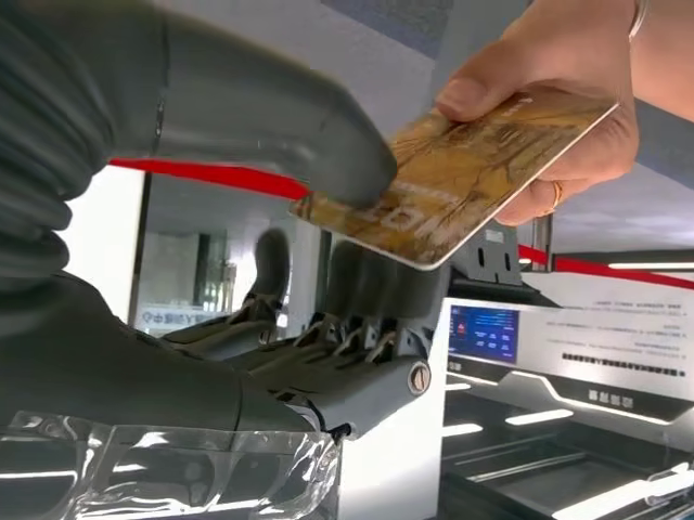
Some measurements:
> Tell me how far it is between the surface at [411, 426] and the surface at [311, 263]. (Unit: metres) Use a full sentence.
The straight-line distance between the surface at [411, 426] and the surface at [311, 263] is 1.5 metres.
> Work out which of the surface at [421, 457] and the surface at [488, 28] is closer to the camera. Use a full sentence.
In the depth comparison of the surface at [421, 457] and the surface at [488, 28], the closer one is the surface at [488, 28].
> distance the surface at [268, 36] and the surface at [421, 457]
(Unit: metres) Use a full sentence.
As the crow flies, the surface at [268, 36] to the surface at [421, 457] is 3.0 metres.
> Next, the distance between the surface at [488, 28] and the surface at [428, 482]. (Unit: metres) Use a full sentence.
The straight-line distance between the surface at [488, 28] and the surface at [428, 482] is 3.3 metres.
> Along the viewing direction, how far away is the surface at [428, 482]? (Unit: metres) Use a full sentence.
The camera is separated from the surface at [428, 482] by 3.5 metres.
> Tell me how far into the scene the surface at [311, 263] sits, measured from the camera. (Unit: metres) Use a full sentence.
Seen from the camera, the surface at [311, 263] lies at a depth of 3.9 metres.
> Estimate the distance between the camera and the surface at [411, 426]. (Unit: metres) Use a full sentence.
From the viewpoint of this photo, the surface at [411, 426] is 3.5 metres away.
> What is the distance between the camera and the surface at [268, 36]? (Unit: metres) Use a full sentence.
The camera is separated from the surface at [268, 36] by 2.1 metres.
